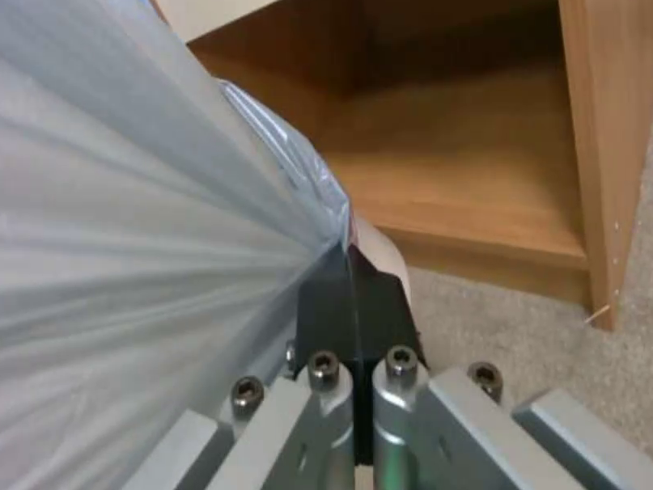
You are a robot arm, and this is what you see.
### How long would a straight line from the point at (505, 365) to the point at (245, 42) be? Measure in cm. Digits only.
40.7

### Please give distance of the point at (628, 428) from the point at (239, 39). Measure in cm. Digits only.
48.5

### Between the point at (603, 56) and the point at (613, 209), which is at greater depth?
point at (613, 209)

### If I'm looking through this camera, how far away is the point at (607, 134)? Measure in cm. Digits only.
29.3

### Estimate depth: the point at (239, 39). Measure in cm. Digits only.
49.0

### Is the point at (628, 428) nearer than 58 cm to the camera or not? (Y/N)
Y.

